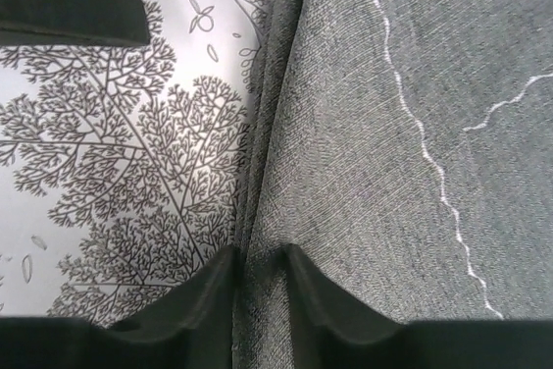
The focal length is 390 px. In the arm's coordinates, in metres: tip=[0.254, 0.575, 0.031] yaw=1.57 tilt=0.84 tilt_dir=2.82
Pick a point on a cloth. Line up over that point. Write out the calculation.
Cloth: at (414, 135)
Spot straight below the gripper: (259, 253)
Gap right in the picture ~ 0.069 m
Gap up in the picture ~ 0.047 m
Picture right, in the arm's axes = (cos(yaw), sin(yaw)) = (cos(1.57), sin(1.57)) = (0.001, 1.000)
Picture up, in the arm's axes = (-sin(yaw), cos(yaw)) = (-1.000, 0.001)
Move = gap right * picture right + gap up * picture up = 0.069 * (0.001, 1.000) + 0.047 * (-1.000, 0.001) = (-0.047, 0.069) m
New position = tip + move = (0.254, 0.575) + (-0.047, 0.069) = (0.207, 0.644) m
Length of the move = sqrt((-0.047)**2 + 0.069**2) = 0.083 m
Lined up already (within 0.02 m)? 0.083 >= 0.02, so no
